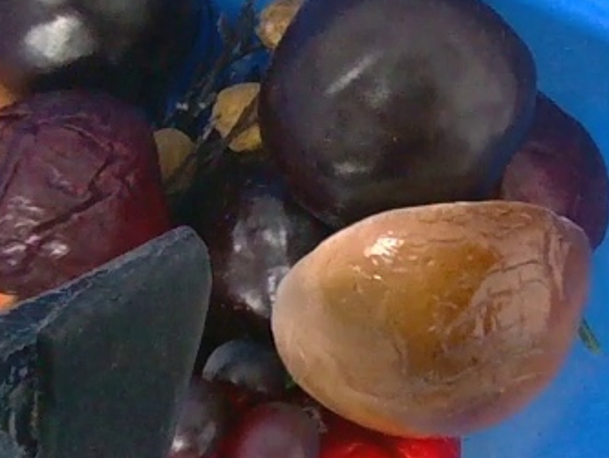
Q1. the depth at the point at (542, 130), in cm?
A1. 20.5 cm

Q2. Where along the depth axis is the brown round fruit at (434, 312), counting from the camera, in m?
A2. 0.161 m

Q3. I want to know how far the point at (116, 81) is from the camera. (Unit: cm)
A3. 20.9 cm

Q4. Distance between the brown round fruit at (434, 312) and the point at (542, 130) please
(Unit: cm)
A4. 7.2 cm

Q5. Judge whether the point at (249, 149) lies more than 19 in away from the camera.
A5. No

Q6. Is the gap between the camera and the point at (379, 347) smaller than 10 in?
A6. Yes

